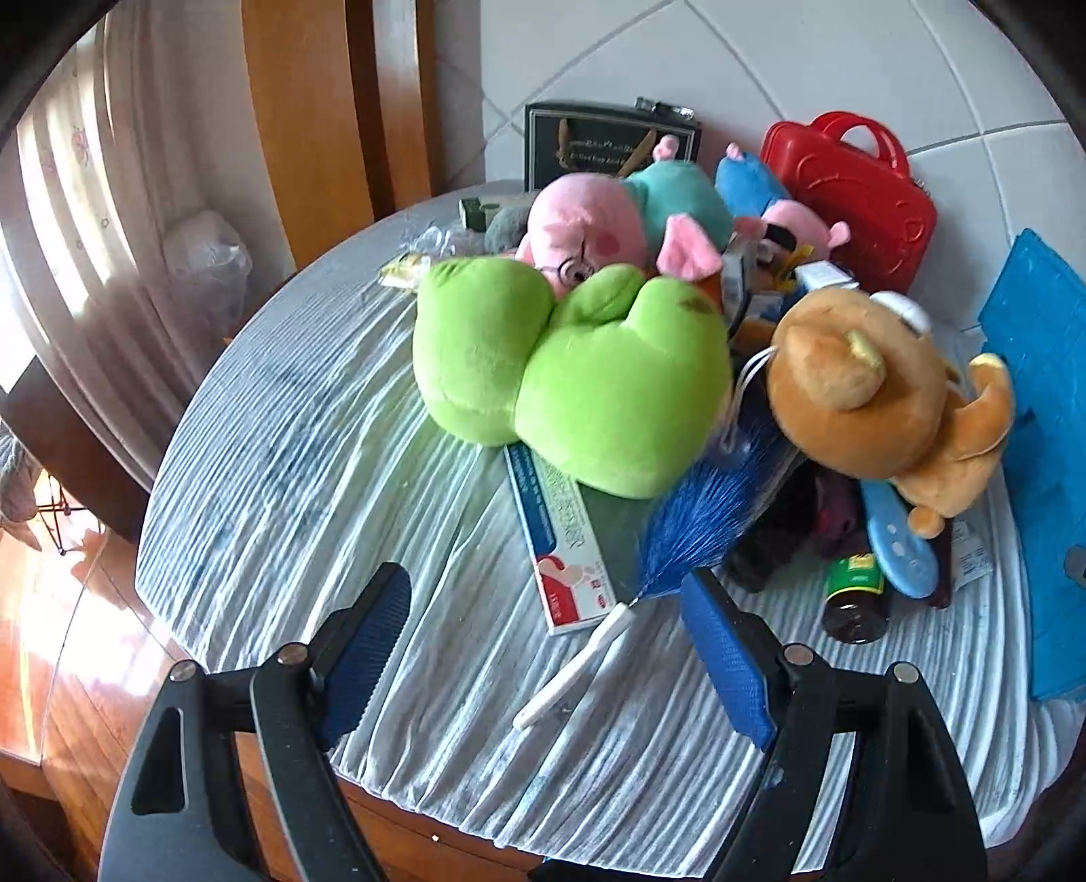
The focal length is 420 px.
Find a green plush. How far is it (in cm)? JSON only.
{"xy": [612, 380], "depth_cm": 20.0}
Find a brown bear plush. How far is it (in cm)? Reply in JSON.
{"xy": [857, 384], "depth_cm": 13.2}
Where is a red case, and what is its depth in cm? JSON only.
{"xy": [820, 160], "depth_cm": 35.6}
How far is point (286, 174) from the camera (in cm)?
61.4
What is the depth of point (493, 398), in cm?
22.7
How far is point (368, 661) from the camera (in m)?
0.085
